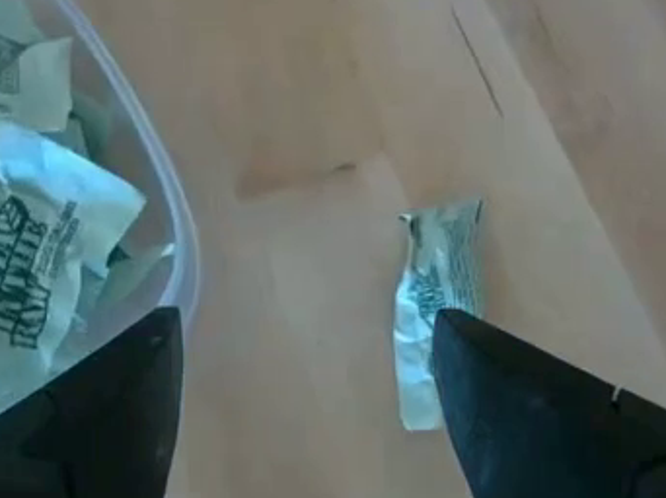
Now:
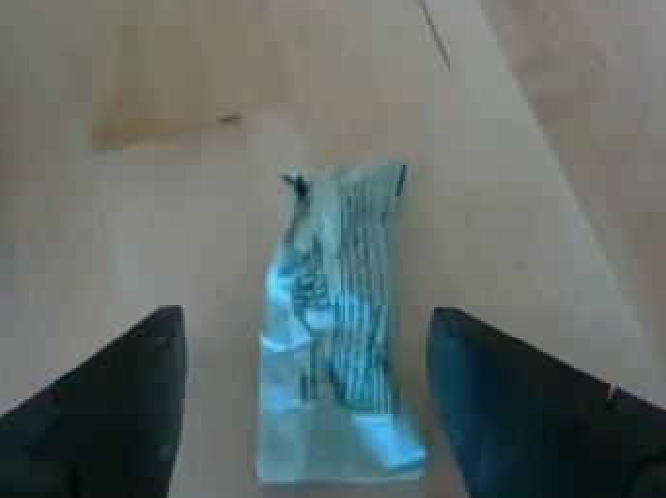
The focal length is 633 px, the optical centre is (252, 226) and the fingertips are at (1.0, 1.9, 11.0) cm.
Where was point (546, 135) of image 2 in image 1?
[573, 167]
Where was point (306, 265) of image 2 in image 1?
[428, 284]
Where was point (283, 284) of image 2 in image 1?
[409, 297]
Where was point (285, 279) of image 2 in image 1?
[411, 293]
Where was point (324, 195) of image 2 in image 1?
[432, 231]
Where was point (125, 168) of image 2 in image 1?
[270, 212]
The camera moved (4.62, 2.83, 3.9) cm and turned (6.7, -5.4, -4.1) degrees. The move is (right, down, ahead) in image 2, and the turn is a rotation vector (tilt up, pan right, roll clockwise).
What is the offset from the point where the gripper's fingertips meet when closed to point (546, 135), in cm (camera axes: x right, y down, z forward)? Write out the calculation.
In image 1: (573, 167)
Lens distortion: small
Corrected for the turn = (573, 167) rotated by (-6.7, 5.4, 4.1) degrees = (652, 267)
Parallax in y = 267 - 135 = 132 px
Pixels from centre = 267 - 226 = 41 px
Depth = (focal length * move down - pixels from centre * move ahead) / parallax = (633 * 2.83 - 41 * 3.9) / 132 = (1791.39 - 159.9) / 132 = 1631.49 / 132 = 12.4 cm
Right of the camera = (x - centre x) * depth / focal length = (546 - 252) * 12.4 / 633 = 5.8 cm
Down from the camera = (y - centre y) * depth / focal length = (135 - 226) * 12.4 / 633 = -1.8 cm
From the fingertips = (right, down, depth) - fingertips = (5.8, -1.8, 12.4) - (1.0, 1.9, 11.0) = (4.8, -3.7, 1.4) cm
Between the fingers? no
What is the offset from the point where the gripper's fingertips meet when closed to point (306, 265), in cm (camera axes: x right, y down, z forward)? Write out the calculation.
In image 1: (428, 284)
Lens distortion: small
Corrected for the turn = (428, 284) rotated by (-6.7, 5.4, 4.1) degrees = (491, 378)
Parallax in x = 491 - 306 = 185 px
Pixels from centre = 491 - 252 = 239 px
Depth = (focal length * move right - pixels from centre * move ahead) / parallax = (633 * 4.62 - 239 * 3.9) / 185 = (2924.46 - 932.1) / 185 = 1992.36 / 185 = 10.8 cm
Right of the camera = (x - centre x) * depth / focal length = (306 - 252) * 10.8 / 633 = 0.9 cm
Down from the camera = (y - centre y) * depth / focal length = (265 - 226) * 10.8 / 633 = 0.7 cm
From the fingertips = (right, down, depth) - fingertips = (0.9, 0.7, 10.8) - (1.0, 1.9, 11.0) = (-0.1, -1.2, -0.2) cm
Between the fingers? maybe
